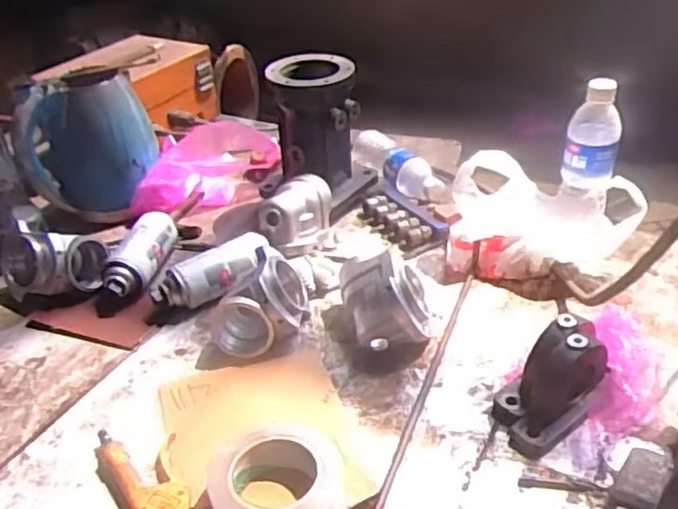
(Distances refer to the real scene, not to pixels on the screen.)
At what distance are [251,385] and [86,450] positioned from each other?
0.18 m

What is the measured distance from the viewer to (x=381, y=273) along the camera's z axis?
2.527 ft

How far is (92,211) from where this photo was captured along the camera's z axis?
108.3 cm

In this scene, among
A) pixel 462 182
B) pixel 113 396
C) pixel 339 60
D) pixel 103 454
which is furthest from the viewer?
pixel 339 60

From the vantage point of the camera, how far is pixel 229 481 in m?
0.58

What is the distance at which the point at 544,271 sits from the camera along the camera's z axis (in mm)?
864

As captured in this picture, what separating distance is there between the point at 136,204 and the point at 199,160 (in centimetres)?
12.0

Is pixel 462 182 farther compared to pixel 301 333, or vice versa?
pixel 462 182

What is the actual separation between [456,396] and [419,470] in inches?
4.36

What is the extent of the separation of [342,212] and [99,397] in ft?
1.53

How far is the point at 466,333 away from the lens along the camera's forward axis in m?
0.79

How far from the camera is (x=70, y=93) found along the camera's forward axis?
1.01 metres

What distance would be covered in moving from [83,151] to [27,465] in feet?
1.81

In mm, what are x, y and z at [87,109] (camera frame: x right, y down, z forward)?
(-377, -215, 1025)

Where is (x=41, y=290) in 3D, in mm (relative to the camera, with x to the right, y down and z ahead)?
(-372, 46, 835)

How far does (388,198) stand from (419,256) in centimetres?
13.2

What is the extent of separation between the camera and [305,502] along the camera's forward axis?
21.87 inches

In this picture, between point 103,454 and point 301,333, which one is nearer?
point 103,454

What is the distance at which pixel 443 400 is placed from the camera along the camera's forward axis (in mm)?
700

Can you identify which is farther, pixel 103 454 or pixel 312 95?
pixel 312 95

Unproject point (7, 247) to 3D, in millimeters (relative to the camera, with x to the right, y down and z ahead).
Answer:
(-447, -9, 906)

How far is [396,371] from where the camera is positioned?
0.75 metres

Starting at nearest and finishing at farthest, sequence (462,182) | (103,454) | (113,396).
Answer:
(103,454) < (113,396) < (462,182)
